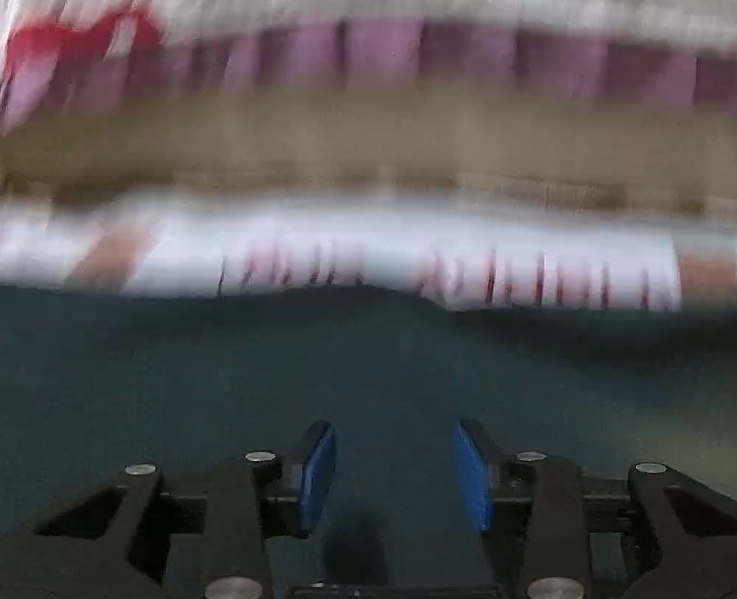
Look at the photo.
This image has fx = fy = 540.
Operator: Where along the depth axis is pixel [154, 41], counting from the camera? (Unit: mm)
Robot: 351 mm.
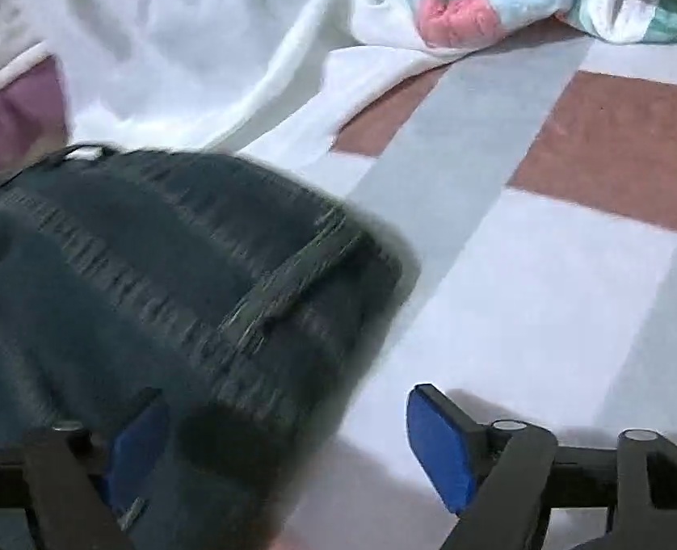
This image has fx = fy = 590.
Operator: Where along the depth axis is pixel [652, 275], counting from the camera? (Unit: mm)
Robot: 152 mm.
